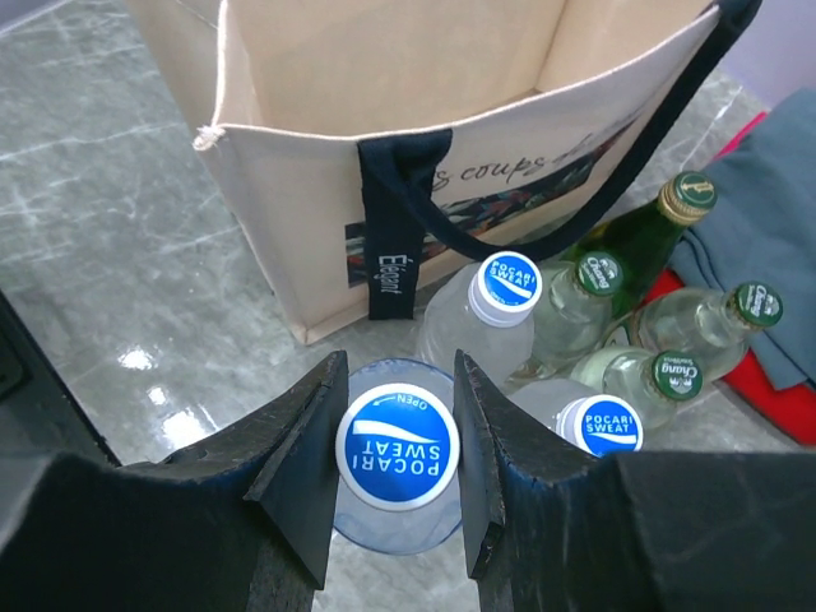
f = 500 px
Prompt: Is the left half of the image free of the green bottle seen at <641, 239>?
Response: yes

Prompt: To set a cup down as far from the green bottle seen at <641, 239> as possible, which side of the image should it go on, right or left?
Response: left

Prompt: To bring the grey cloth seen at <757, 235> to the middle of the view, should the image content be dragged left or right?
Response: left

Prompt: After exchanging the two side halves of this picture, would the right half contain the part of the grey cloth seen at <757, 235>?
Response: no

